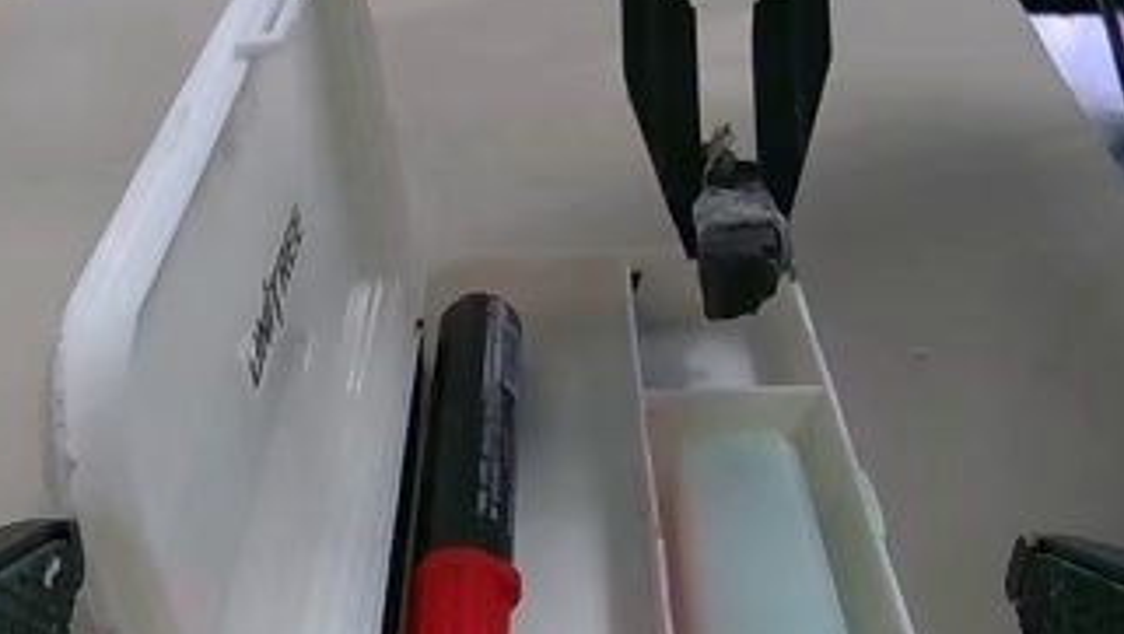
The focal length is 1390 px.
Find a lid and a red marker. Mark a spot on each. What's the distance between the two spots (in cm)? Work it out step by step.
Lid: at (236, 327), depth ≈ 17.3 cm
Red marker: at (463, 562), depth ≈ 22.3 cm
Difference across the image ≈ 4.3 cm
Depth difference = 22.3 - 17.3 = 5.0 cm
Straight-line distance = √(difference across the image² + depth difference²) = √(4.3² + 5.0²) = 6.6 cm
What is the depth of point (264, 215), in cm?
18.9
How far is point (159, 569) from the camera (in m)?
0.132
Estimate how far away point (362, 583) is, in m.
0.222
